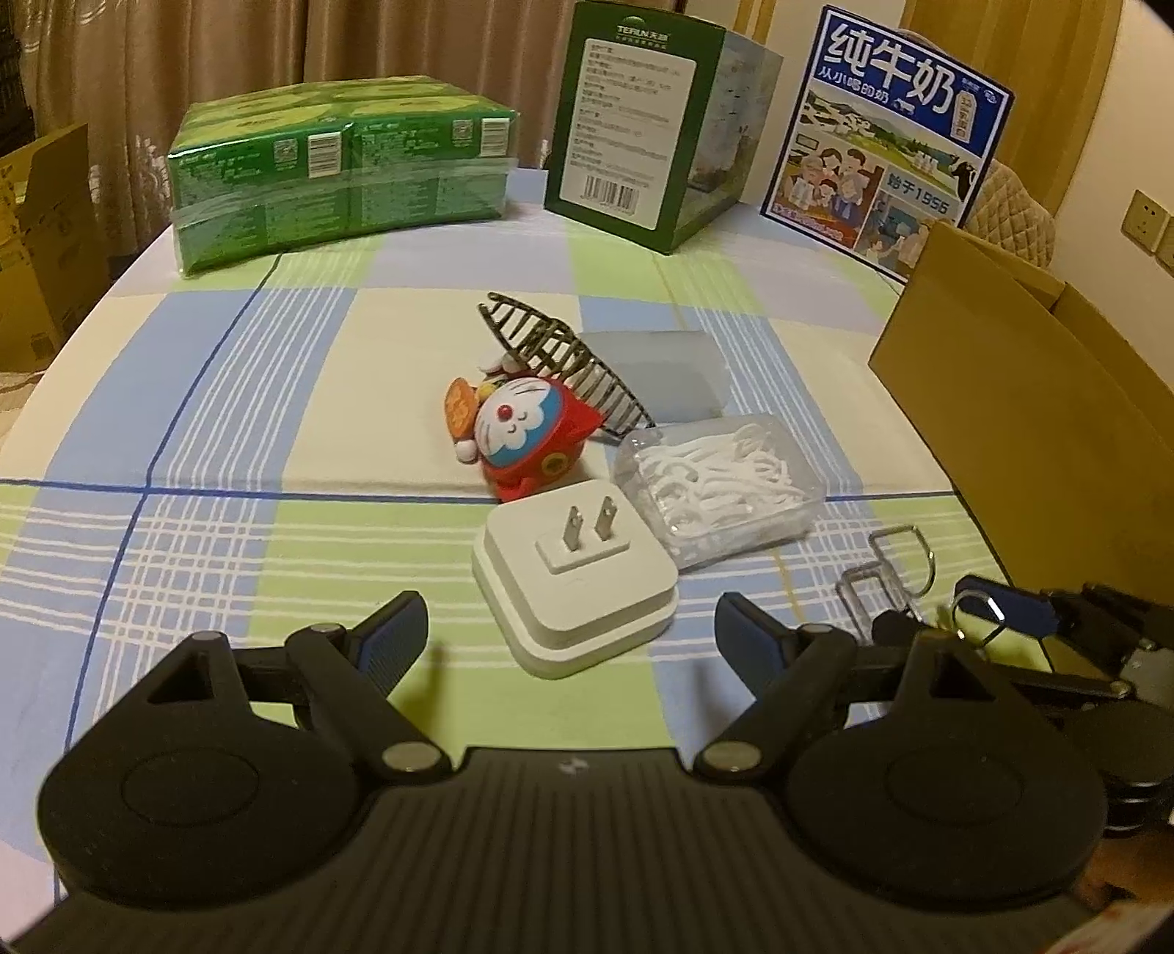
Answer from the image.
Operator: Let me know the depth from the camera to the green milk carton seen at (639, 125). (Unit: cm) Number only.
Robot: 36.1
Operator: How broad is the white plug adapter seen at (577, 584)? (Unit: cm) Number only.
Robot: 6.2
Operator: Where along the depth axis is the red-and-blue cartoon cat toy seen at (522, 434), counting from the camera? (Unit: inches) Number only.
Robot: 7.9
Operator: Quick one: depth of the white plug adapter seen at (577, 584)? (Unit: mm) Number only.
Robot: 173
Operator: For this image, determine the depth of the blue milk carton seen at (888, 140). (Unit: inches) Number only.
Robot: 17.0
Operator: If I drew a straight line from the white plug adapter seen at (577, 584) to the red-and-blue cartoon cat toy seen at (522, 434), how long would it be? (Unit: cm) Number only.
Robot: 6.0
